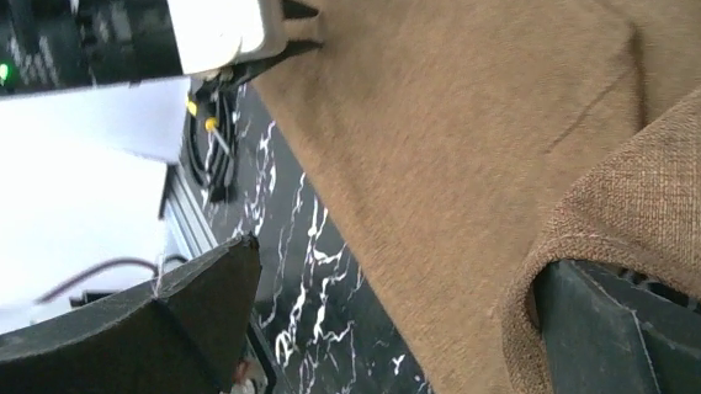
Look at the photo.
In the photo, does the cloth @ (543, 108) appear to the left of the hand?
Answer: no
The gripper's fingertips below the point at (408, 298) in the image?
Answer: No.
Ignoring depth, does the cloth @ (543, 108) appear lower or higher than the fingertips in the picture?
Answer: The cloth @ (543, 108) is higher in the picture.
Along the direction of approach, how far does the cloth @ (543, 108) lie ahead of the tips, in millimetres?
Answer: 107 millimetres in the pointing direction.
